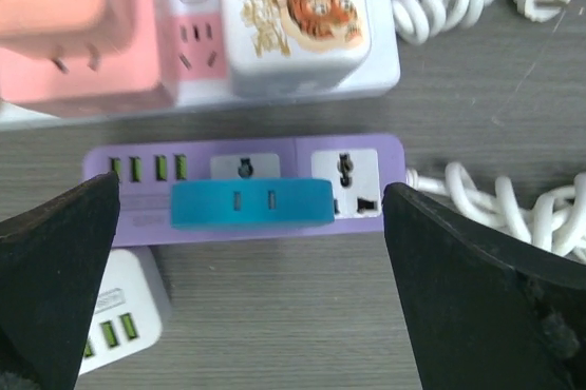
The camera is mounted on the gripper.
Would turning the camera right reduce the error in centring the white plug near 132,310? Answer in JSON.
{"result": "no"}
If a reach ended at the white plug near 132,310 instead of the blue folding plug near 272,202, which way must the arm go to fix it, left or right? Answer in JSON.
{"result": "right"}
